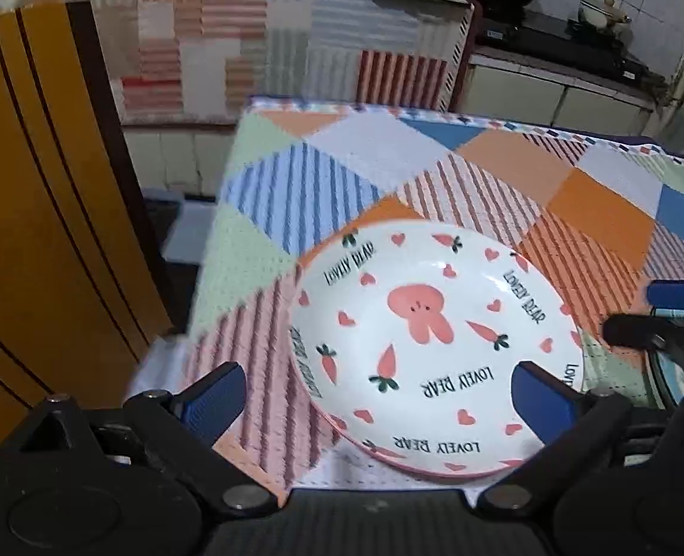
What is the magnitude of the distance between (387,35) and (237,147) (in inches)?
33.55

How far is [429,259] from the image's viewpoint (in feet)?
1.127

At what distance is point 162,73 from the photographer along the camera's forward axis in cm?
112.8

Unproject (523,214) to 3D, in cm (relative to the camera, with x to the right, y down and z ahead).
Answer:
(18.0, -6.3, 41.9)

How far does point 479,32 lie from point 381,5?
12.79 inches

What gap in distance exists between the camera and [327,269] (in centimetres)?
30.9

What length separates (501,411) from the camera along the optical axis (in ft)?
0.878

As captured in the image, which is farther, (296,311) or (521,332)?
(521,332)

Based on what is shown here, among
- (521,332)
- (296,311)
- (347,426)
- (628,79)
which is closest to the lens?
(347,426)

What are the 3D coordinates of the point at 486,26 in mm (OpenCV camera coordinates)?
(420, -751, 1134)

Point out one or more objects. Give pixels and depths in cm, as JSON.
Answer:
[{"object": "patchwork tablecloth", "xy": [495, 175], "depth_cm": 45.9}, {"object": "cloth-covered counter", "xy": [297, 31], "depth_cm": 107.1}]

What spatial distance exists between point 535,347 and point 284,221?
0.226 meters

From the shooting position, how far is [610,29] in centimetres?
116.5

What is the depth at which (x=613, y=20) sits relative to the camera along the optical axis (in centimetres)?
113.2

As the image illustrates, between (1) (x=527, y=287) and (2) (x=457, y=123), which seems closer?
(1) (x=527, y=287)

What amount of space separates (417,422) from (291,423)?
7.6cm

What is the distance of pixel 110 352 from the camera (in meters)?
0.477

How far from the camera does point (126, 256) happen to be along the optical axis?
49.1 cm
